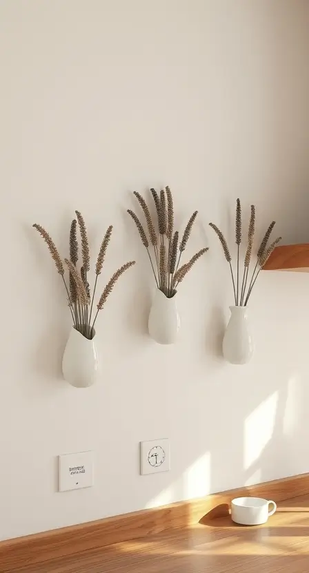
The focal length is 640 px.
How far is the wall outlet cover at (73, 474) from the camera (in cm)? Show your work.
Opposite edges: (75, 453), (75, 490)
True span ≈ 8.6 cm
Apparent span = 490 − 453 = 37 px
Depth = focal length × true span ÷ apparent span = 640 × 8.6 ÷ 37 = 148.8 cm
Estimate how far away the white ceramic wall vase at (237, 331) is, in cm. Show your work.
Opposite edges: (237, 306), (237, 364)
True span ≈ 15.7 cm
Apparent span = 364 − 306 = 58 px
Depth = focal length × true span ÷ apparent span = 640 × 15.7 ÷ 58 = 173.2 cm
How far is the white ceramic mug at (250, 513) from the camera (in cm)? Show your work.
Opposite edges: (230, 508), (275, 511)
True span ≈ 11.7 cm
Apparent span = √((275 − 230)² + (511 − 508)²) = 45 px
Depth = focal length × true span ÷ apparent span = 640 × 11.7 ÷ 45 = 166.4 cm
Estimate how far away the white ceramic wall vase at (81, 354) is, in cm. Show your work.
Opposite edges: (76, 330), (76, 388)
True span ≈ 12.9 cm
Apparent span = 388 − 330 = 58 px
Depth = focal length × true span ÷ apparent span = 640 × 12.9 ÷ 58 = 142.3 cm
